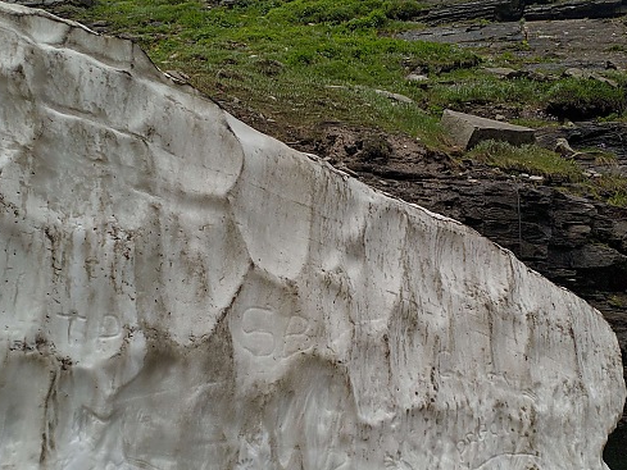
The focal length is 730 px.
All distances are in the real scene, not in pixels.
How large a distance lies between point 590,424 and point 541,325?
98cm

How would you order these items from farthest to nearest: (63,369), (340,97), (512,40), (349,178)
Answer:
(512,40), (340,97), (349,178), (63,369)

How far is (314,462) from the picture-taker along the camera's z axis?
4492 mm

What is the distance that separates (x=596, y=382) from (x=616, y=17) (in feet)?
76.4

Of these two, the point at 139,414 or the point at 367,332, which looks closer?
the point at 139,414

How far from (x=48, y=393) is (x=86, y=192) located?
43.8 inches

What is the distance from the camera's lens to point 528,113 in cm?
1469

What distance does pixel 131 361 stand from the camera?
3922 mm

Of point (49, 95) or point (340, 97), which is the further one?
point (340, 97)

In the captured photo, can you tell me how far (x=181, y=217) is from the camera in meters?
4.39

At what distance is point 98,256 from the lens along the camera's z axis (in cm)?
399

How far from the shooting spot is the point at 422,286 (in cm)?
555

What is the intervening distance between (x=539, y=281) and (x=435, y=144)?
3.93 metres

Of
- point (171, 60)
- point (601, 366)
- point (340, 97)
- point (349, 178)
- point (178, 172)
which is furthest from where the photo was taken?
point (171, 60)

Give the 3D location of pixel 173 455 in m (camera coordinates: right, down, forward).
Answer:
(-0.76, 1.20, 3.97)

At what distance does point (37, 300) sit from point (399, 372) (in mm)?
2503

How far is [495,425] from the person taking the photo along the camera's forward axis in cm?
544

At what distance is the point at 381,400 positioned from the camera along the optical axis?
4929 millimetres

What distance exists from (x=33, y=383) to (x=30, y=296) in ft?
1.45

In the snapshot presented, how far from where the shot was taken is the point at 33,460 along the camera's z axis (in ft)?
11.6

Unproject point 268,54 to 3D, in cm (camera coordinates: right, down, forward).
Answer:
(-105, -429, 1748)

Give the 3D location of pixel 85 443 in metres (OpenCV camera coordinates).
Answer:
(-1.15, 1.06, 3.71)

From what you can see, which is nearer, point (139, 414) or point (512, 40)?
point (139, 414)
